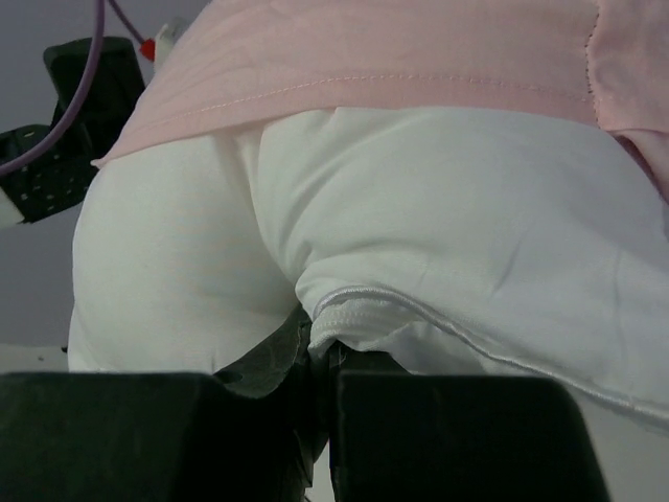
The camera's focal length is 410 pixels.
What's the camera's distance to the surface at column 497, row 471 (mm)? 31 mm
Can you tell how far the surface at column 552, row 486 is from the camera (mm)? 30 mm
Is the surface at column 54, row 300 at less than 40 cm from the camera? no
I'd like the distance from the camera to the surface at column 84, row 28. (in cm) 63.2 cm
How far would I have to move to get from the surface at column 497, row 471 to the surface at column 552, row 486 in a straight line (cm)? 0.4 cm
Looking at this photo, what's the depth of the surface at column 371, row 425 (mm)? 33 mm
